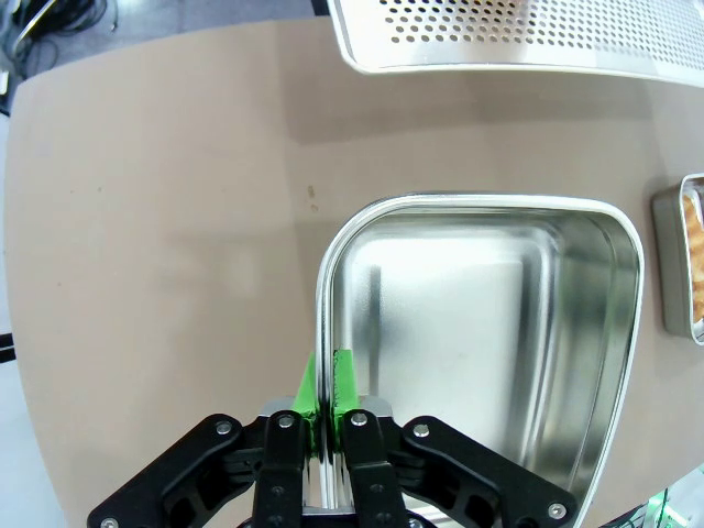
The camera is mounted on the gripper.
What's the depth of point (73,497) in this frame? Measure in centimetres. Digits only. 29.9
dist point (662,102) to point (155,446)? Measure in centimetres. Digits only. 67.6
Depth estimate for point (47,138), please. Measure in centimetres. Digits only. 29.4
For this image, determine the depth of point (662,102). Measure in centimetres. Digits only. 35.6
